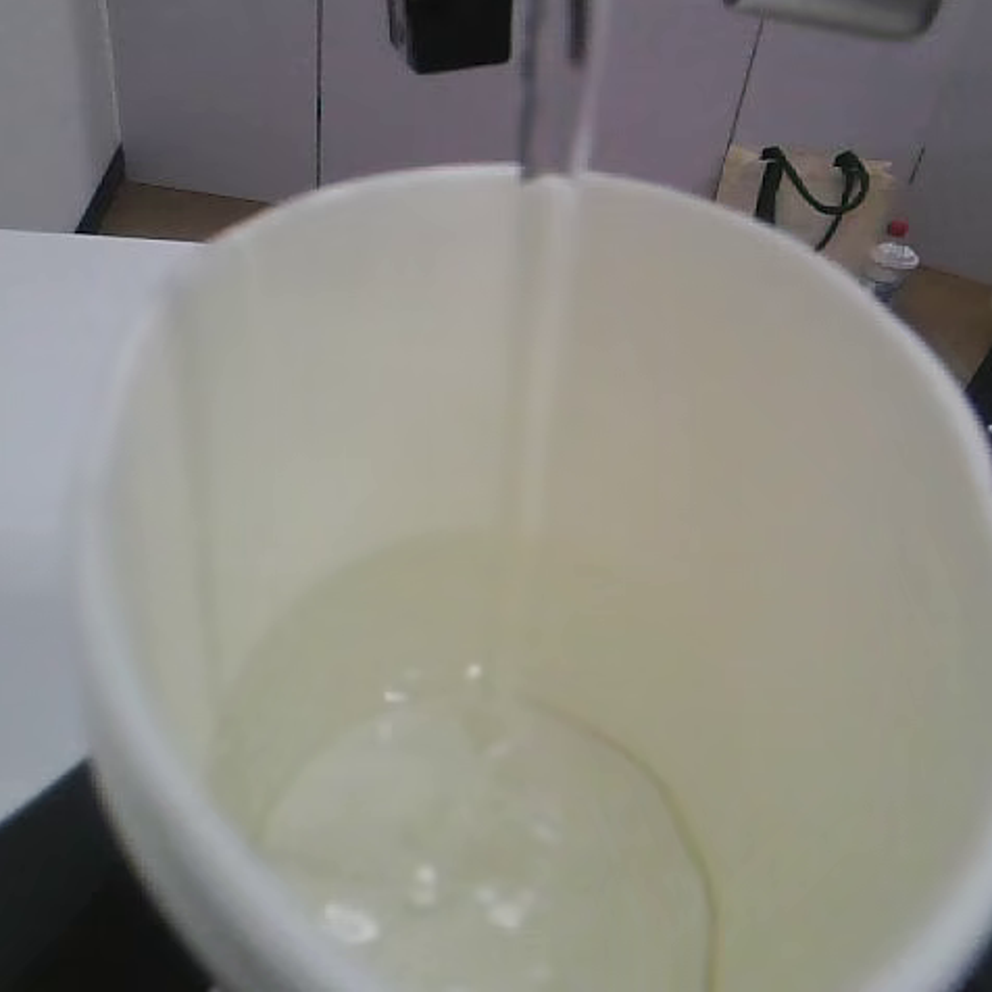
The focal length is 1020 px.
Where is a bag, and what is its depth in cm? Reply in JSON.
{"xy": [830, 201], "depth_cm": 200.2}
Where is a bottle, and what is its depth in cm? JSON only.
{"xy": [890, 261], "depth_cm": 192.4}
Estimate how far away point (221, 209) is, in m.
1.904
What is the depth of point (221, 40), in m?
1.715
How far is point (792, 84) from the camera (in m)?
1.904
